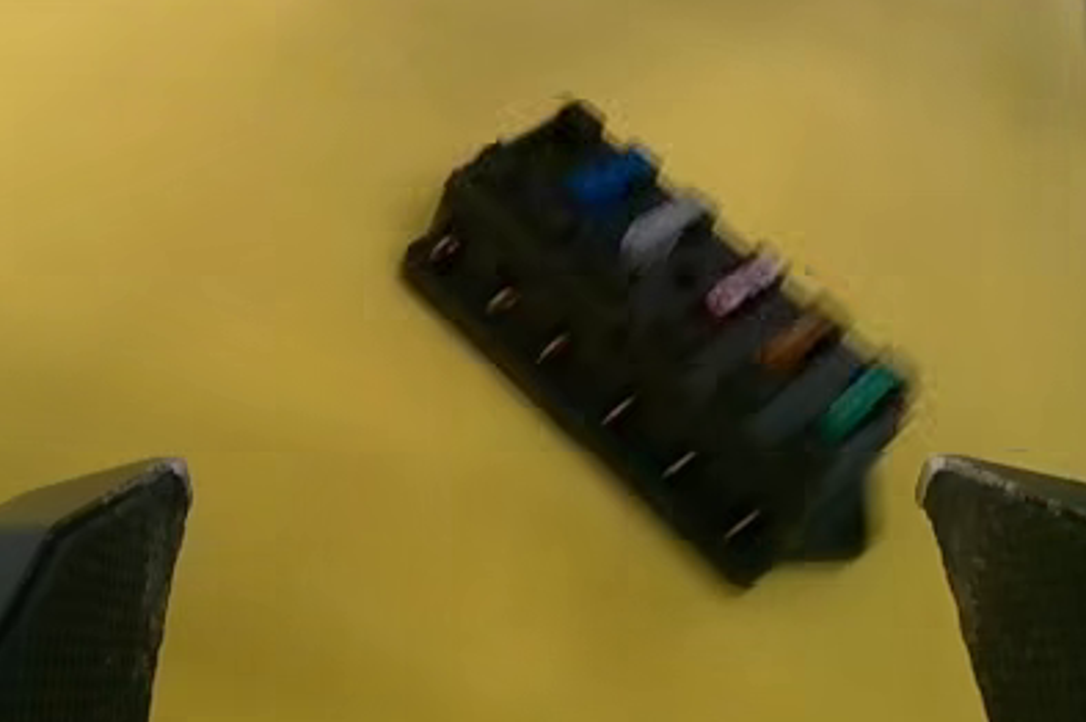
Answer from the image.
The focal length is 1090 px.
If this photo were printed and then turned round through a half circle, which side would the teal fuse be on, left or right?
Left.
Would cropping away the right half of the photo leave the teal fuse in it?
No.
